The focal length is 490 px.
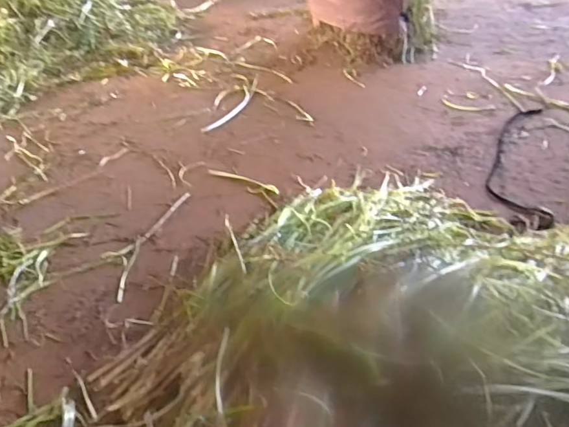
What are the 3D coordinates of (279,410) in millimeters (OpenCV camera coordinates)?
(-6, 251, 624)

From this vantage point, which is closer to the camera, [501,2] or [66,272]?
[66,272]

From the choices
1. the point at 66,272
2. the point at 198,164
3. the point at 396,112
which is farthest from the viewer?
the point at 396,112

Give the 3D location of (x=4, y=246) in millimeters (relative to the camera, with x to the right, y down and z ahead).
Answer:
(-601, 70, 1049)

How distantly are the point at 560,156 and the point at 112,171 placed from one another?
1127mm

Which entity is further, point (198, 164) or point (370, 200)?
point (198, 164)

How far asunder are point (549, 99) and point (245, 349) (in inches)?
47.36

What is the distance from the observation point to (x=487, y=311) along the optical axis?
2.332ft

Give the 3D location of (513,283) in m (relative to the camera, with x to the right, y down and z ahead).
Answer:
(0.359, 0.110, 0.770)

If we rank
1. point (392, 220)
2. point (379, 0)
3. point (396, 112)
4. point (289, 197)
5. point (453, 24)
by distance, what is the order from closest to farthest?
point (392, 220)
point (289, 197)
point (396, 112)
point (379, 0)
point (453, 24)

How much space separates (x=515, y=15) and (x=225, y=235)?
1673 mm

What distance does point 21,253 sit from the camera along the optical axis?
1026 millimetres

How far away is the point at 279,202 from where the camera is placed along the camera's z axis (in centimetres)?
112.5

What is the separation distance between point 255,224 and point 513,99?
89.8 centimetres

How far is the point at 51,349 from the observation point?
0.842 meters

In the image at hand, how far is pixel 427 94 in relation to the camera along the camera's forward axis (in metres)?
1.484

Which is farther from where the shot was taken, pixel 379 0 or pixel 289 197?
pixel 379 0

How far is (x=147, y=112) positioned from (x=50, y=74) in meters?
0.523

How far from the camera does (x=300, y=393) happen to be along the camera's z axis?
640mm

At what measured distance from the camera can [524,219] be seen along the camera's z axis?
3.381 feet

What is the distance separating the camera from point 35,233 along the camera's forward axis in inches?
42.53

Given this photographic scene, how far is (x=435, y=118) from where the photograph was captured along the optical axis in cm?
138.1

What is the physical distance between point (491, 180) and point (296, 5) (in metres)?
1.505
